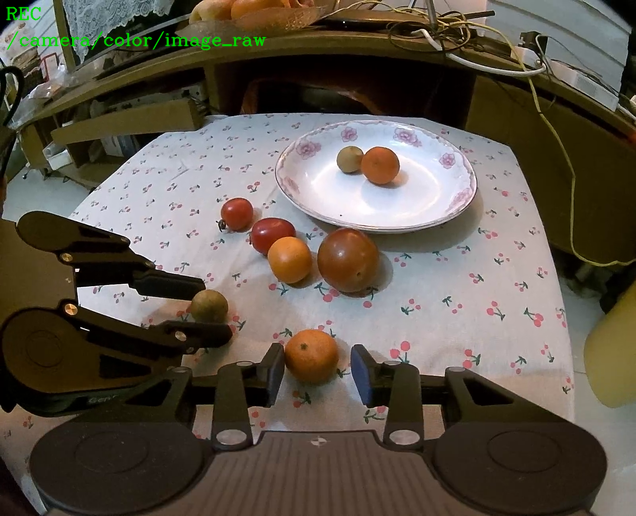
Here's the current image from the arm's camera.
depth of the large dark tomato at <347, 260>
Around 7.0 inches.
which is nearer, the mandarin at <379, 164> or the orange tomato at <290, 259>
The orange tomato.
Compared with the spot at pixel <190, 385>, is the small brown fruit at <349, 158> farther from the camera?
Yes.
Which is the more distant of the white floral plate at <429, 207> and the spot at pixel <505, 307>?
The white floral plate at <429, 207>.
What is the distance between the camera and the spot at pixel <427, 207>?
Around 9.4 inches.
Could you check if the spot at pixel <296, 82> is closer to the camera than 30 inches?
Yes.
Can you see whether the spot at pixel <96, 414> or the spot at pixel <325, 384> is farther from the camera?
The spot at pixel <325, 384>.
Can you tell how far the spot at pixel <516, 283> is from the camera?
Around 7.6 inches.
